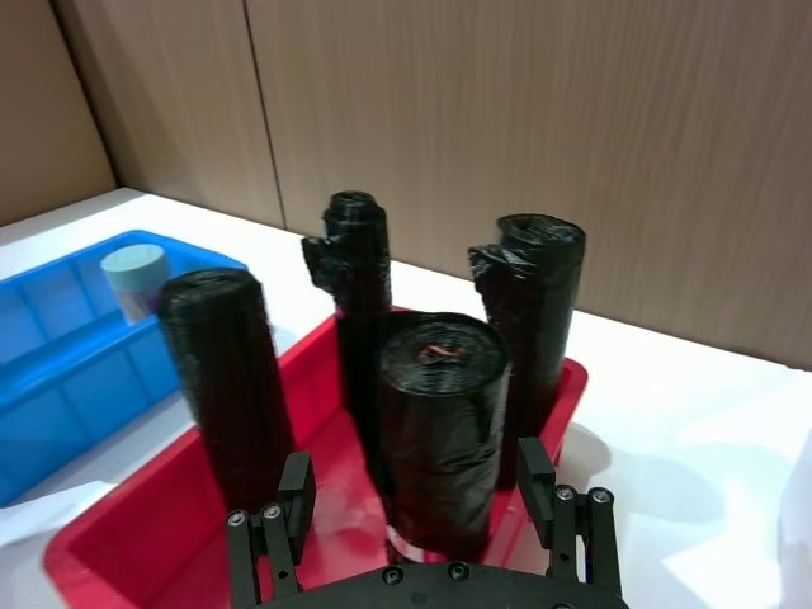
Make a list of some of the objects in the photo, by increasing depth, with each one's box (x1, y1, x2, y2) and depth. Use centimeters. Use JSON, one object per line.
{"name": "black garbage bag roll", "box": [378, 313, 510, 562], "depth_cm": 16.0}
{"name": "black garbage bag roll", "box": [157, 269, 294, 511], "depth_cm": 20.5}
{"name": "black garbage bag roll", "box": [468, 214, 586, 488], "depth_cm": 24.3}
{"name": "red plastic tray", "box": [44, 318, 587, 609], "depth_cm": 25.6}
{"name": "black garbage bag roll", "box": [302, 190, 391, 492], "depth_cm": 30.1}
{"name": "blue plastic basket", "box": [0, 231, 245, 505], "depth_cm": 32.5}

